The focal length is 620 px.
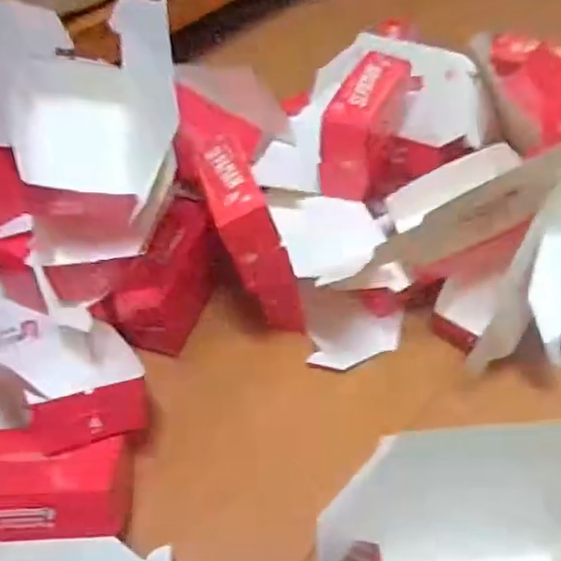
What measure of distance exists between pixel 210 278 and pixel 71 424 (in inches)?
12.02

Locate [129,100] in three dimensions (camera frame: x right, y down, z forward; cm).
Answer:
(-18.4, -21.5, 82.0)

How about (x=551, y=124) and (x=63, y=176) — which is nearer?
(x=63, y=176)

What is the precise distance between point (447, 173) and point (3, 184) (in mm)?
588

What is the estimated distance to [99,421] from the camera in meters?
0.655

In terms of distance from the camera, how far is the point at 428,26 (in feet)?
6.902

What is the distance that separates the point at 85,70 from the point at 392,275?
0.458 metres

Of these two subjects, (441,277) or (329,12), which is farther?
(329,12)

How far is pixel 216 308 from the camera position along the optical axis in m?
0.876

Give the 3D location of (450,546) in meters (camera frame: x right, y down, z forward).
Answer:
(0.152, 0.238, 0.524)

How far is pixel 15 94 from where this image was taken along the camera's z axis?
30.87 inches

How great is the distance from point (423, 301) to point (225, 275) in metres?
0.278

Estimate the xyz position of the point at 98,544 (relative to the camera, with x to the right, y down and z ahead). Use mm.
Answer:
(-187, 273, 620)

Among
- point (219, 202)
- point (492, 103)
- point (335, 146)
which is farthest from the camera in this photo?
point (492, 103)

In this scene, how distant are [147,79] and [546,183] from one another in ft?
1.632

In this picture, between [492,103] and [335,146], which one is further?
[492,103]

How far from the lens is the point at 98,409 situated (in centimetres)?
65.7

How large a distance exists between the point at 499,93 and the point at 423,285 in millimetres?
293

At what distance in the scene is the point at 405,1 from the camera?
2042 millimetres

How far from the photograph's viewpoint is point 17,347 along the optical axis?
2.598 feet

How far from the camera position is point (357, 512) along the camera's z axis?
1.654 ft

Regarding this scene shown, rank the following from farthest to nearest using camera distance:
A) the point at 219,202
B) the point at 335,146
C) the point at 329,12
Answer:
the point at 329,12, the point at 335,146, the point at 219,202

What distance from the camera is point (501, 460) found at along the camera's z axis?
543 millimetres
